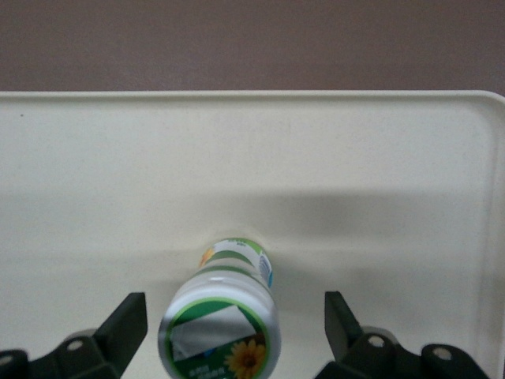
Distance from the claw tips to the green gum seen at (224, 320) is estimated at 2.5cm.
